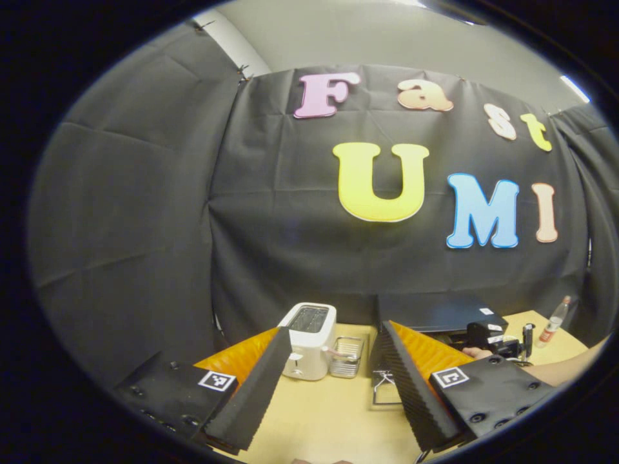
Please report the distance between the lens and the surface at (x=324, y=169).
About 71.9 centimetres.

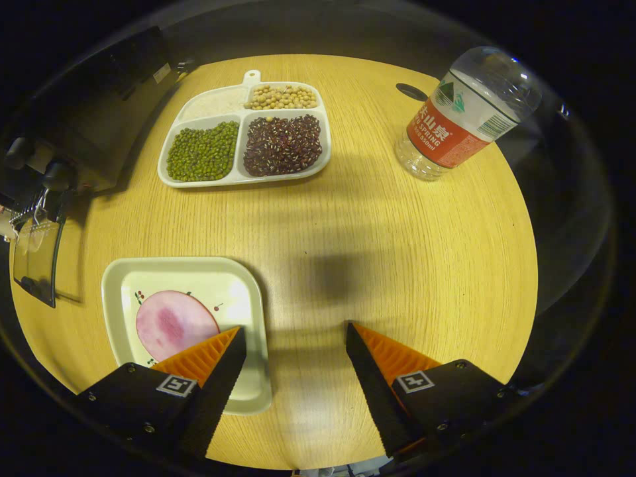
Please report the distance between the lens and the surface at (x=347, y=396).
About 12.9 centimetres.

